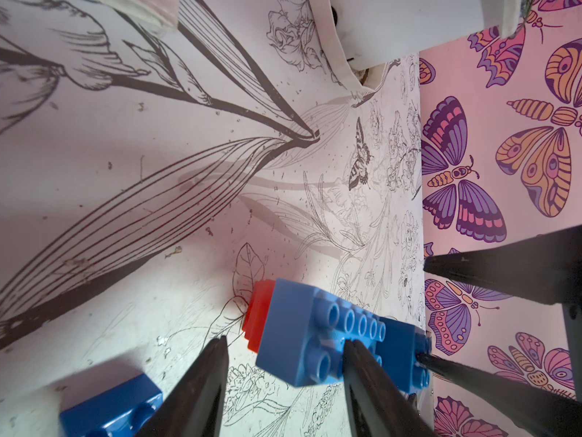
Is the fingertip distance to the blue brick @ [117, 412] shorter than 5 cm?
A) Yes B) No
B) No
